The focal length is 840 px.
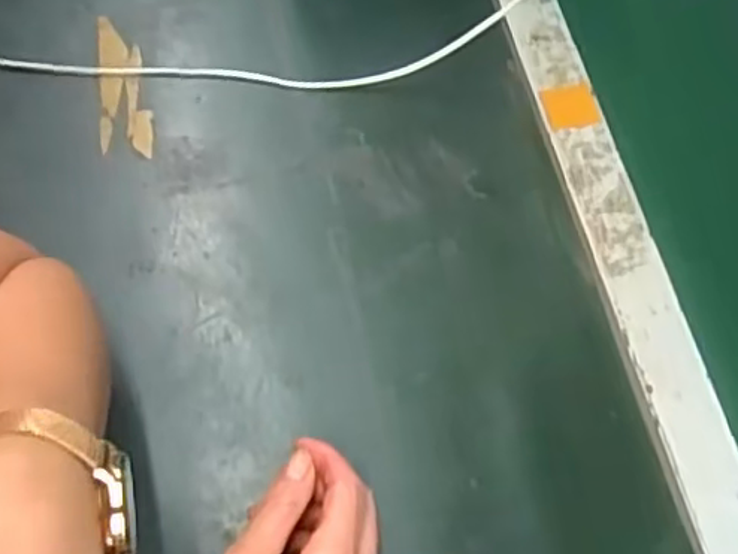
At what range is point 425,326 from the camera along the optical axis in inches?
19.61

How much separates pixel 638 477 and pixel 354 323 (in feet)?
0.557

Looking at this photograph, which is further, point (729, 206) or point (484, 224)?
point (729, 206)

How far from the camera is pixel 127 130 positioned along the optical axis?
514mm

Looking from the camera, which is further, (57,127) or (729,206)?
(729,206)

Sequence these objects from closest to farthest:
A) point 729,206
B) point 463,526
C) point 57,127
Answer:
point 463,526 → point 57,127 → point 729,206

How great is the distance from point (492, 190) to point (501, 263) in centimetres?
4.7

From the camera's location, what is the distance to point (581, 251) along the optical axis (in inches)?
20.19

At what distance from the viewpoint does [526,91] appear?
21.23 inches

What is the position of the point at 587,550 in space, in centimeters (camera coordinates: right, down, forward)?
(11.0, 13.6, 45.8)

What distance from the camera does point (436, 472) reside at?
0.474 m

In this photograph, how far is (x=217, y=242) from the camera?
1.643ft

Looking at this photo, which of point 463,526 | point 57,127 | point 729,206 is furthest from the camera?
point 729,206

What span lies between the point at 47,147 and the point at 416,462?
11.37 inches

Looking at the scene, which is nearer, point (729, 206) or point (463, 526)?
point (463, 526)

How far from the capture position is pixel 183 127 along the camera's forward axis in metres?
0.517

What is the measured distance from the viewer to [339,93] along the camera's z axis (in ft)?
1.754

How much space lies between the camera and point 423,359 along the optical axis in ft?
1.619

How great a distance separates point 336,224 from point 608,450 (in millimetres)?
194

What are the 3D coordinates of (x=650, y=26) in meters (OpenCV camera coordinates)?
(0.226, -0.203, 0.675)

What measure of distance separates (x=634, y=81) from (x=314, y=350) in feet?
1.231

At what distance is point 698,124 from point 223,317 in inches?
18.38

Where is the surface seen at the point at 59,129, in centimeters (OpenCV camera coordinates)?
(-19.4, -9.2, 51.0)
